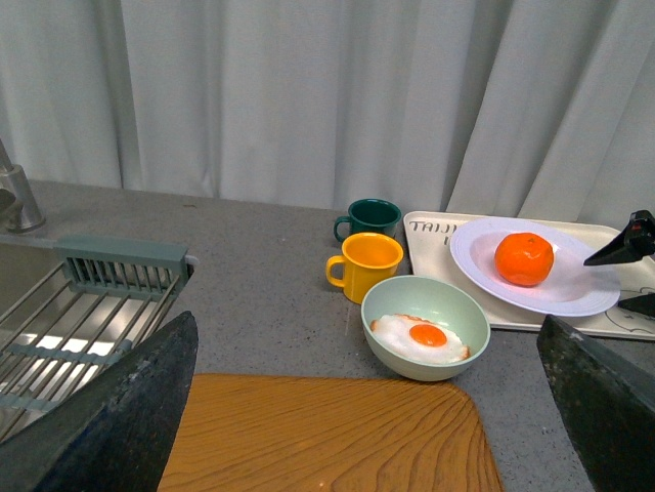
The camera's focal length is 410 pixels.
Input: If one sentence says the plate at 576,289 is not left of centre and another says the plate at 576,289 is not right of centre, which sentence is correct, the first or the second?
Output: The first
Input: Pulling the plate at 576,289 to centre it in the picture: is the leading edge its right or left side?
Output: Left
